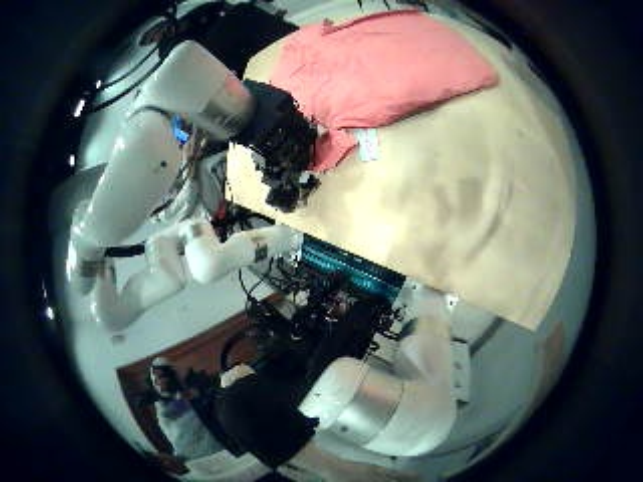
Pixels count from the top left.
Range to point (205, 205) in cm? It's about 119.4 centimeters away.
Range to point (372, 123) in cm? It's about 23.7 centimeters away.
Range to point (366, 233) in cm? It's about 31.8 centimeters away.
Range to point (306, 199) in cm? It's about 38.4 centimeters away.
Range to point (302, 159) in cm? It's about 27.2 centimeters away.
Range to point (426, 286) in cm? It's about 27.8 centimeters away.
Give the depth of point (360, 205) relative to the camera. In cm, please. The depth is 31.3 centimeters.
